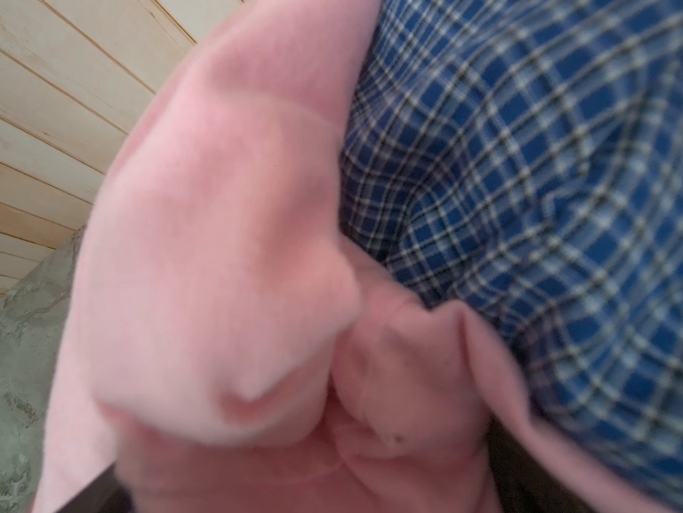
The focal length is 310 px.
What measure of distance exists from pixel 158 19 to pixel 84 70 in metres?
0.10

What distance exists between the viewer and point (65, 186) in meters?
0.42

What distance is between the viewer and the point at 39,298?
1.562 ft

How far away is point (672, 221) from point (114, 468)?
4.94 inches

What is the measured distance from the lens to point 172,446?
7.0 centimetres

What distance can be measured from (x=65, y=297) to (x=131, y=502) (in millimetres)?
494

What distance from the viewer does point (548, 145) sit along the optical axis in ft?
0.21

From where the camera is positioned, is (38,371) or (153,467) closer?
(153,467)

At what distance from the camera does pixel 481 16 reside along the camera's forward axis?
0.08 m

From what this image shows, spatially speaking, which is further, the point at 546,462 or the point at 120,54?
the point at 120,54

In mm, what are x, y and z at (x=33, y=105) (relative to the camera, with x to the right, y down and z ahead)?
(-330, -152, 331)

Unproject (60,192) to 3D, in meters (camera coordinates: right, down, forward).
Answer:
(-0.387, -0.084, 0.429)

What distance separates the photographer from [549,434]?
68mm

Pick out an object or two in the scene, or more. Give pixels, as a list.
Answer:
- blue checked shirt [564, 193]
- pink garment [226, 242]

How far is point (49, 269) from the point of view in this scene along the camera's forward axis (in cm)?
48.4

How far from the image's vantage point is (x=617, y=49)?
0.06 meters

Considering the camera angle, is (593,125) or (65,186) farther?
(65,186)

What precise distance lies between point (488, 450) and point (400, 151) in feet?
0.26
